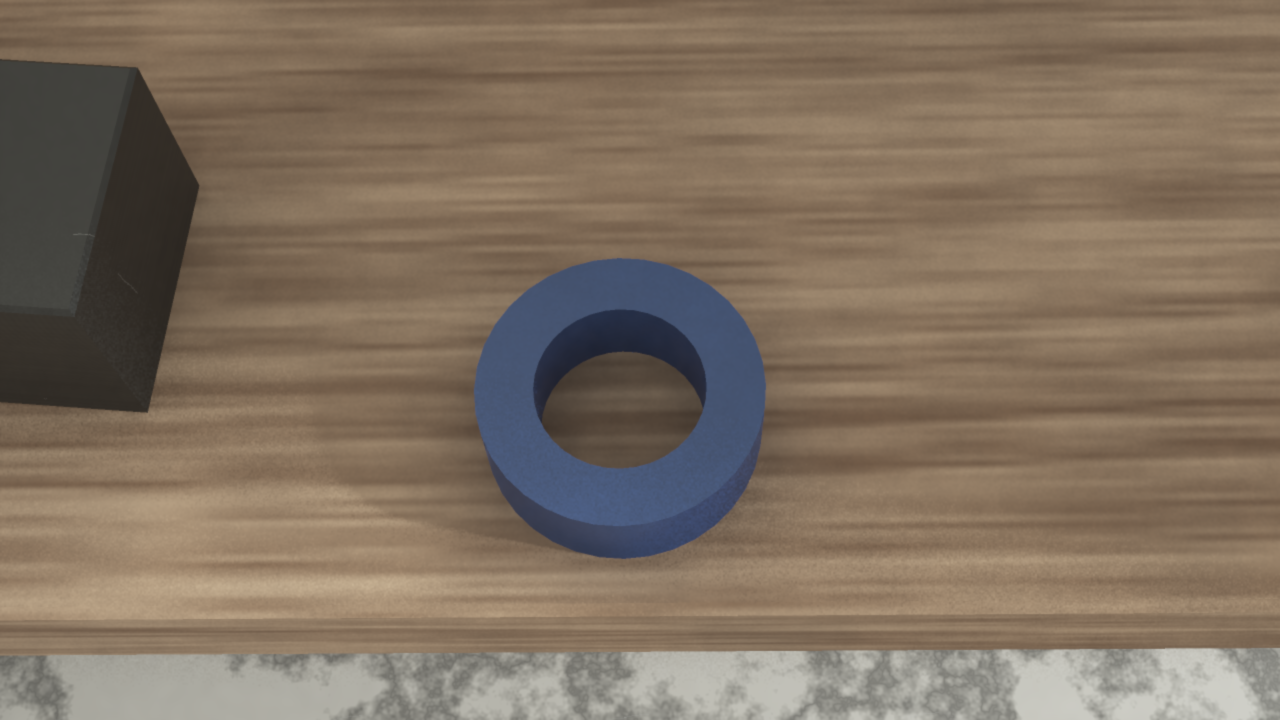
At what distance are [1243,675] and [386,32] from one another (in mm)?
765

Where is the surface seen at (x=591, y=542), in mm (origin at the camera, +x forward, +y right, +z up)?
(303, -9, -34)

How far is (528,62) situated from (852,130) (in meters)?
0.071

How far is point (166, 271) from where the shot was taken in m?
0.328

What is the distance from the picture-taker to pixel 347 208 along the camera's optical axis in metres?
0.343

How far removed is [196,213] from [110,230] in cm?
4.6

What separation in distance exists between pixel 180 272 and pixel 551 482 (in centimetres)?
9.7

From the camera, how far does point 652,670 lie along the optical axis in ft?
3.171

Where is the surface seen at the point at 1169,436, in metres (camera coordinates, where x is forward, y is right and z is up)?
(0.317, 0.102, -0.015)

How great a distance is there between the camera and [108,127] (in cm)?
29.9

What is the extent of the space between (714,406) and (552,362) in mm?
34

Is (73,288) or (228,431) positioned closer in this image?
(73,288)

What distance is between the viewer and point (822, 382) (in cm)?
32.4

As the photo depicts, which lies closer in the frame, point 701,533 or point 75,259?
point 75,259

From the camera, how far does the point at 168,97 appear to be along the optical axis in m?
0.355

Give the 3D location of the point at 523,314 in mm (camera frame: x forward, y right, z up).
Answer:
(310, -22, 9)

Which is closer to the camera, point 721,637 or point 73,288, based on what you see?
point 73,288

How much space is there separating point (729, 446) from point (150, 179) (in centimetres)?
12.2

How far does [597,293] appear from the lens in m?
0.312

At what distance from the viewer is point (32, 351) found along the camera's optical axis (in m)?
0.300

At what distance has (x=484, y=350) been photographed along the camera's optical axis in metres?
0.307
